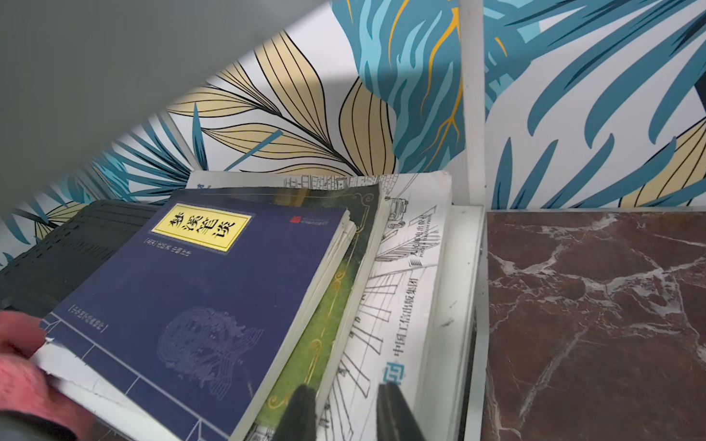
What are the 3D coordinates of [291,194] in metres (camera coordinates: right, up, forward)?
(-0.048, 0.019, 0.249)

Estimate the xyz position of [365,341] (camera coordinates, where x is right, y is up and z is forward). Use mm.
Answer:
(6, -58, 172)

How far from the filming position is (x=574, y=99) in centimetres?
38.8

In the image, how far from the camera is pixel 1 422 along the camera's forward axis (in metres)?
0.21

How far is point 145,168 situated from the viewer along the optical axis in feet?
2.20

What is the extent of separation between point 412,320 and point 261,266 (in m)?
0.10

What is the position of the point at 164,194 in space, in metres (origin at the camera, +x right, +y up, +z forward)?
(-0.417, 0.055, 0.708)

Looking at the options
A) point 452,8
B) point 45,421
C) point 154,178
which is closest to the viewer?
point 45,421

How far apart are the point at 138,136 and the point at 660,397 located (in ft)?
2.65

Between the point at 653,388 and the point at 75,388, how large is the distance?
17.66 inches

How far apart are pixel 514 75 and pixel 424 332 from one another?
34.8 centimetres

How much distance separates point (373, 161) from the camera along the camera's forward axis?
1.687ft

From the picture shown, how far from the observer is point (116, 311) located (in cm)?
21.2

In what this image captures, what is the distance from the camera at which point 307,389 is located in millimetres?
88

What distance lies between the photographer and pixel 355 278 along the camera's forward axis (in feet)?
0.62

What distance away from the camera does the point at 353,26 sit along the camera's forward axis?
400 mm

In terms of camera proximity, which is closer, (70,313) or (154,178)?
(70,313)

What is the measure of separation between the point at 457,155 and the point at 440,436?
0.39m

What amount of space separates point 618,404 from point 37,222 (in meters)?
0.96

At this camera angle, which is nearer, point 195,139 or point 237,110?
point 237,110

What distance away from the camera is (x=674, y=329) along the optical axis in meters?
0.32

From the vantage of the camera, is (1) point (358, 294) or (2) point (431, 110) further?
(2) point (431, 110)

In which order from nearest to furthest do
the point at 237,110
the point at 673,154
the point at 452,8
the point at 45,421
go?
the point at 45,421 < the point at 452,8 < the point at 673,154 < the point at 237,110
